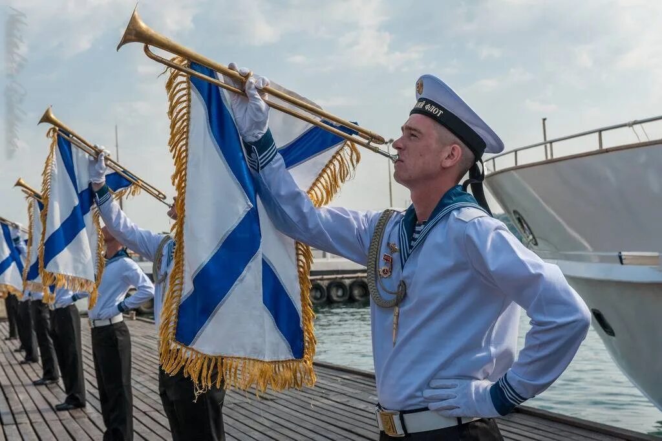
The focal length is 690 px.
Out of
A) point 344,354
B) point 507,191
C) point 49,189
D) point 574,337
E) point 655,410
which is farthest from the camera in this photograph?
point 344,354

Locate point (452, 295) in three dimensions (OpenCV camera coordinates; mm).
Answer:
(348, 215, 1976)

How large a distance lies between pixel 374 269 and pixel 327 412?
15.0 ft

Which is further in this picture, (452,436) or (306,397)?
(306,397)

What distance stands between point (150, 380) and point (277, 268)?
6.94 m

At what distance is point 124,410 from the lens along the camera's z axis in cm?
530

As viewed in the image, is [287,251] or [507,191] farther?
[507,191]

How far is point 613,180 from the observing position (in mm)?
5492

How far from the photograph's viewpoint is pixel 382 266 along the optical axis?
221 cm

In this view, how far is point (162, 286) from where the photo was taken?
4047 mm

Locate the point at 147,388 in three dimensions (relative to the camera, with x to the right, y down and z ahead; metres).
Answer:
(-2.20, 2.02, 8.24)

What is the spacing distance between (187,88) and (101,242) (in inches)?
114

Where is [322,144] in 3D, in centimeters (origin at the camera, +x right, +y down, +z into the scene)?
(-3, -30, 275)

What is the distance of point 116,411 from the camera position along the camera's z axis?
5.30 m

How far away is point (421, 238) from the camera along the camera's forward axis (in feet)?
6.82

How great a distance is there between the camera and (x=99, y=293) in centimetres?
588

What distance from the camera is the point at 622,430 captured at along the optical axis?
5.09m

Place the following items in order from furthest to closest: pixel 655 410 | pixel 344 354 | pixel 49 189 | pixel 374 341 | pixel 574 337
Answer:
pixel 344 354
pixel 655 410
pixel 49 189
pixel 374 341
pixel 574 337

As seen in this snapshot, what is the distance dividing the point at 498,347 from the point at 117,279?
4.74 meters

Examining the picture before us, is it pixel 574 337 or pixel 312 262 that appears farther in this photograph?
pixel 312 262

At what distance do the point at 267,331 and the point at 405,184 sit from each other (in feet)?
2.42

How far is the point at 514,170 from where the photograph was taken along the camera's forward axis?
6617mm

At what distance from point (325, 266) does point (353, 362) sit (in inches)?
681
